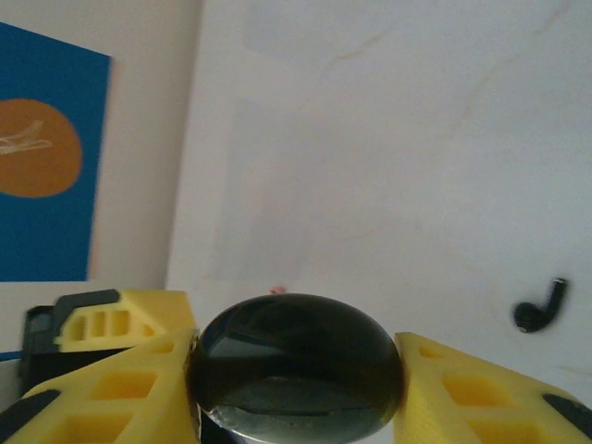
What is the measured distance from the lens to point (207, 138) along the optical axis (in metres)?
0.581

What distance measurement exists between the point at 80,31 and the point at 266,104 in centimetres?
42.4

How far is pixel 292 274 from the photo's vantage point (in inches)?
14.18

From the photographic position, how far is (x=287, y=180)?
38.3cm

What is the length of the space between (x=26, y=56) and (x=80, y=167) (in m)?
0.187

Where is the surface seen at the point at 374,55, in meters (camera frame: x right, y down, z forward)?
(0.065, -0.135, 0.295)

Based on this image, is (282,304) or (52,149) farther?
(52,149)

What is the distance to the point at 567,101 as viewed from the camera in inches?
7.13

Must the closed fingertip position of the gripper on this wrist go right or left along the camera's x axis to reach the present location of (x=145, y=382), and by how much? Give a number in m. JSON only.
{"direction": "left", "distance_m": 0.030}

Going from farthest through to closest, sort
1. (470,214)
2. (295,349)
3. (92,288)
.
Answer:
(92,288)
(470,214)
(295,349)

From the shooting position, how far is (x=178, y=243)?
0.653 m

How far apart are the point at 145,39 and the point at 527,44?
2.214ft

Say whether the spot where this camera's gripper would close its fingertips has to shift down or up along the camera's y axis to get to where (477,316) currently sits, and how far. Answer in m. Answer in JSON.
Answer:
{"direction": "down", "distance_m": 0.021}

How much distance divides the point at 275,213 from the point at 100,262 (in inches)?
17.75

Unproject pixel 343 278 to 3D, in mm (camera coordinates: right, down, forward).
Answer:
(41, 47, 300)

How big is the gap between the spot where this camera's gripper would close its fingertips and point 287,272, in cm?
27.5

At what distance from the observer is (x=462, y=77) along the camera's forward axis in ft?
0.751

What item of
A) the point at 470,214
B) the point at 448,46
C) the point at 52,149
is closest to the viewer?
the point at 470,214

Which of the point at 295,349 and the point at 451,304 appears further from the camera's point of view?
the point at 451,304

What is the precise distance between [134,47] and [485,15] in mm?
639

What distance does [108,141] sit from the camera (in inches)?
26.03

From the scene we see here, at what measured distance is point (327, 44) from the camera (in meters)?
0.346

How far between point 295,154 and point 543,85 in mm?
225

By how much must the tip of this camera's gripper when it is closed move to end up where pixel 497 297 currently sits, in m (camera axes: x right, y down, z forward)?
(0.111, 0.008, 0.107)

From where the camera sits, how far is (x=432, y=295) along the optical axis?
23.3 cm

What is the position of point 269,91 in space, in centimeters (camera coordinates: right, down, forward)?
(-2.9, -15.5, 42.9)

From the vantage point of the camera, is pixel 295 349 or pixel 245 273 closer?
pixel 295 349
